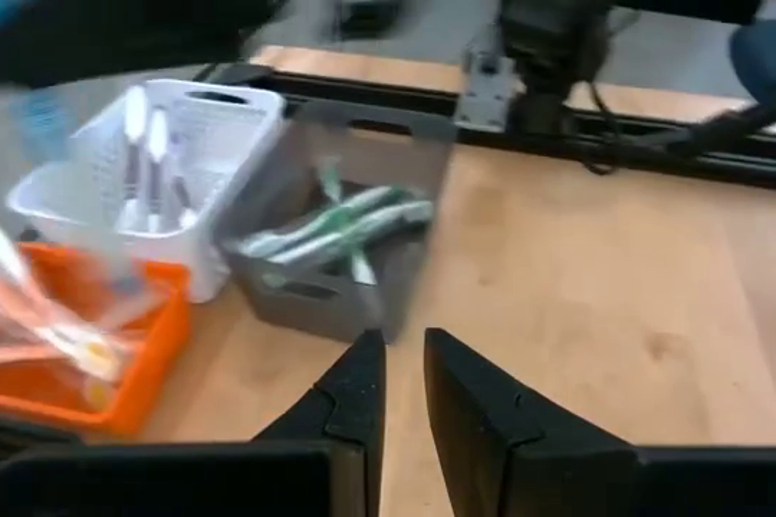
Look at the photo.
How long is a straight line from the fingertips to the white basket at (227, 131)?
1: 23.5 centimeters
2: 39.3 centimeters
2
